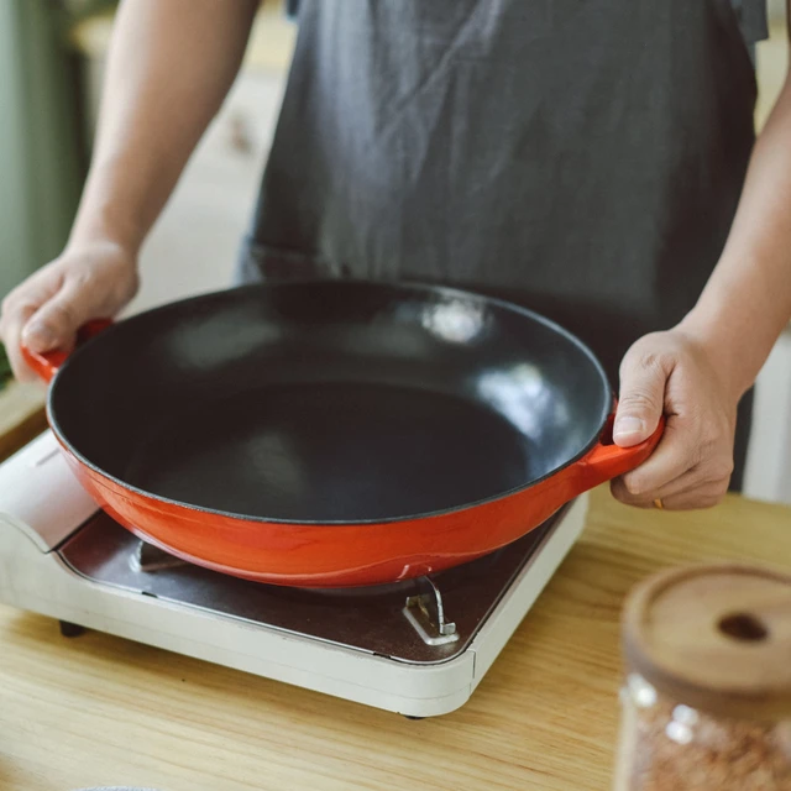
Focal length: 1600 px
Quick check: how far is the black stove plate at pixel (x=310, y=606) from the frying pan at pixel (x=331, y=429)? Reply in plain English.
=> roughly 13.2 cm
